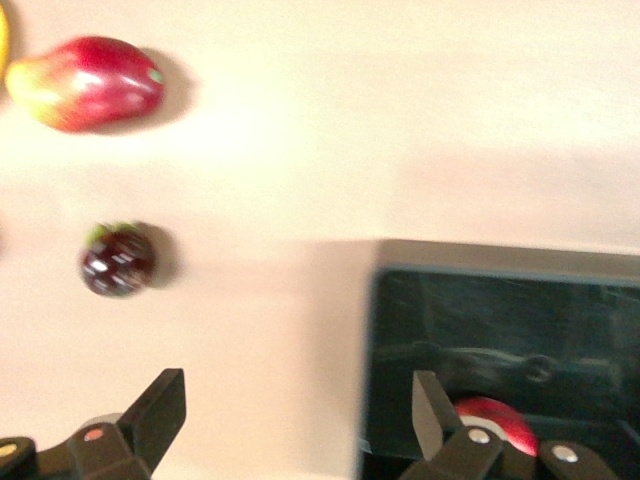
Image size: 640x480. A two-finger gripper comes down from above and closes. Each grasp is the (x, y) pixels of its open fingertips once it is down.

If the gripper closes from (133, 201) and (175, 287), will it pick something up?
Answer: No

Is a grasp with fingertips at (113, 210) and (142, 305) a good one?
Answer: Yes

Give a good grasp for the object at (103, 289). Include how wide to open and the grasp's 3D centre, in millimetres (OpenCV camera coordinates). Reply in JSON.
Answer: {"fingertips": [[104, 216], [150, 298]], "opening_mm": 82, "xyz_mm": [-173, 12, 341]}

